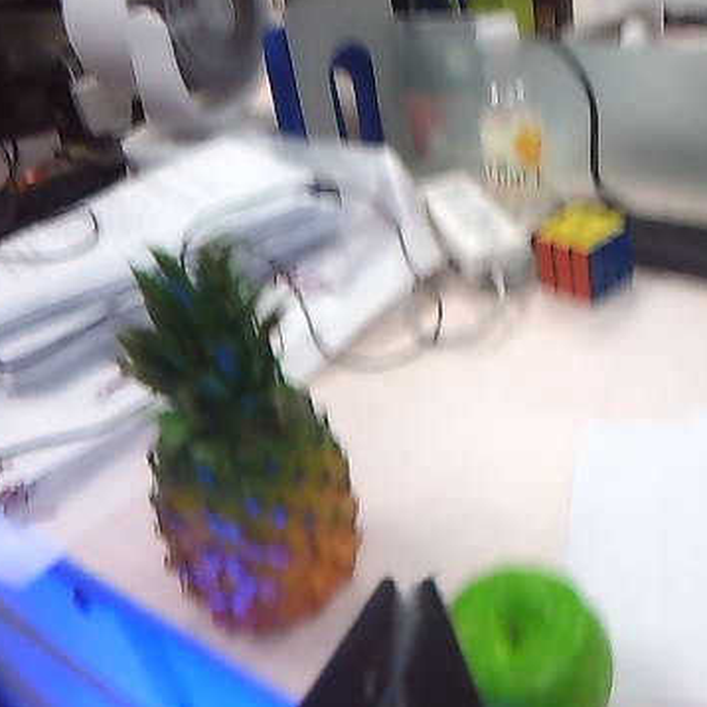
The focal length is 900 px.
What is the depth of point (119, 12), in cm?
98.0
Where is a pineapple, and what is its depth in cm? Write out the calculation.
Location: (249, 514)
Endpoints: (203, 241), (278, 629)
Size in pixels = sqrt((278 - 203)**2 + (629 - 241)**2) = 395 px
Real size ~ 20.7 cm
Distance = focal length * real size / size in pixels = 900 * 20.7 / 395 = 47.2 cm
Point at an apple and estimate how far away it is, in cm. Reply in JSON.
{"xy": [532, 644], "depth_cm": 37.5}
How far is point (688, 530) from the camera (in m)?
0.51
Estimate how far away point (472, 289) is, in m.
0.79
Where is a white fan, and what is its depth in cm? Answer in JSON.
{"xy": [170, 20], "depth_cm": 99.8}
